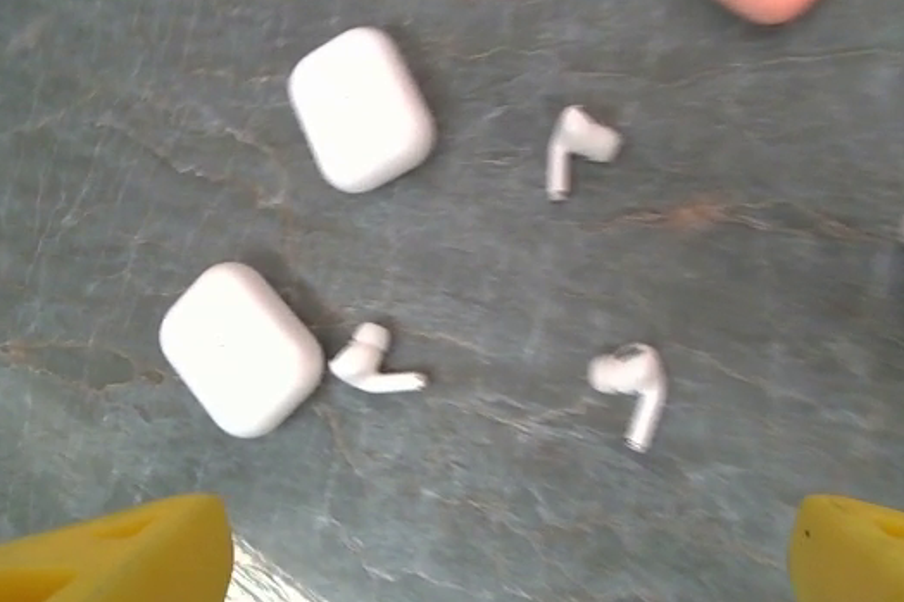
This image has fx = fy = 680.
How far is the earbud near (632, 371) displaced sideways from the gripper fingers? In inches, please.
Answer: right 1.5 inches
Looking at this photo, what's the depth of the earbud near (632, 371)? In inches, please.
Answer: 8.4 inches
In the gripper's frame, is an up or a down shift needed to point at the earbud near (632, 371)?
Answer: down
